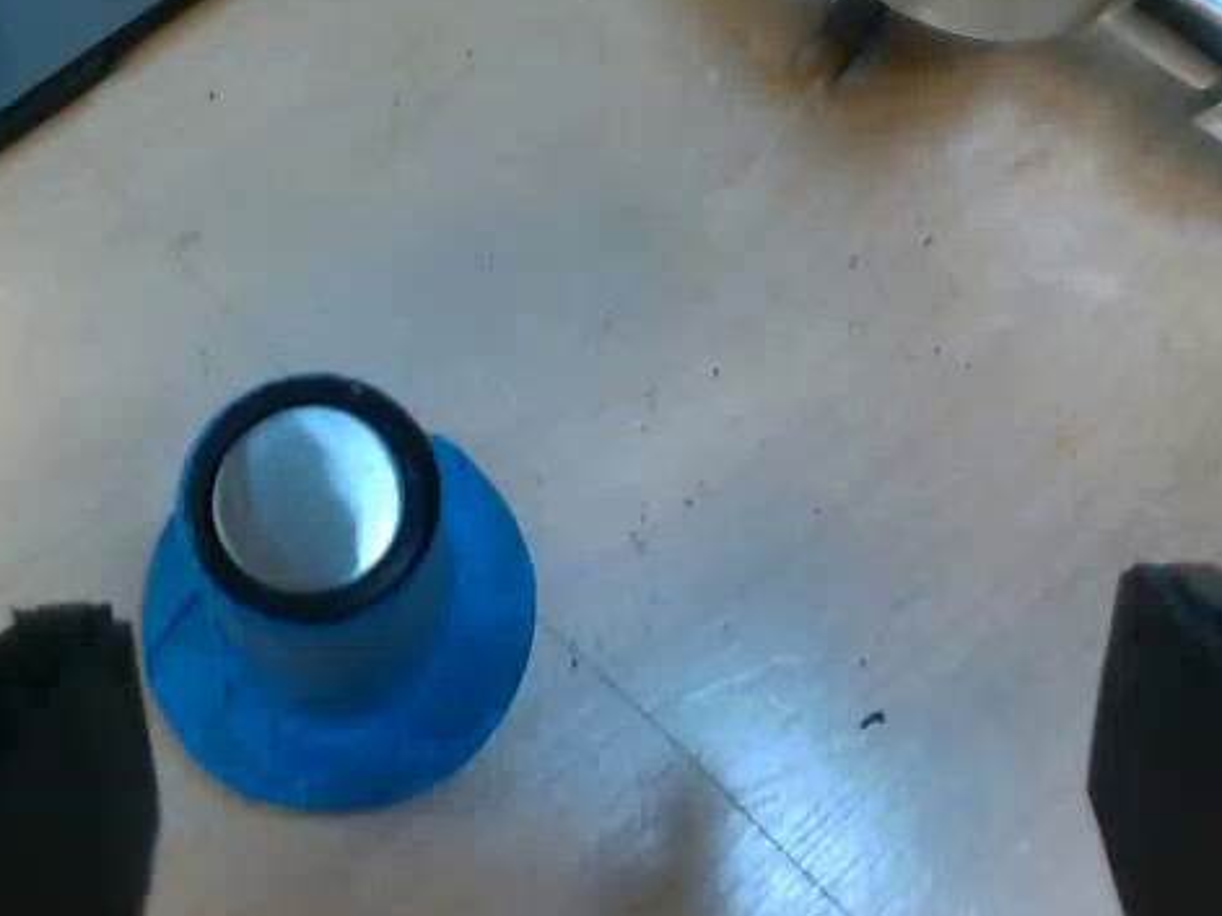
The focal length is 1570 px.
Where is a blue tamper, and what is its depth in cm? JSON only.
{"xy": [341, 574], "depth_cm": 14.6}
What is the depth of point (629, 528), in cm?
22.0
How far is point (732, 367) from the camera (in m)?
0.230
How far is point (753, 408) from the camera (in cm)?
22.8
